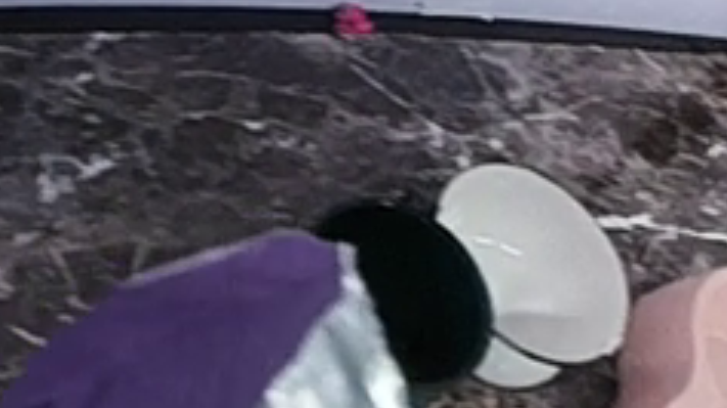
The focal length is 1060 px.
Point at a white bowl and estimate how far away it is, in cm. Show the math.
Location: (550, 262)
Edges: (493, 167), (590, 359)
Size in pixels = √((590 − 493)² + (359 − 167)²) = 215 px
True size ≈ 10.7 cm
Distance = focal length × true size ÷ size in pixels = 1060 × 10.7 ÷ 215 = 52.8 cm
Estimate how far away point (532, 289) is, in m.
0.51
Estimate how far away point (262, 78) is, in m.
0.57
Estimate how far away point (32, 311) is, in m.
0.45
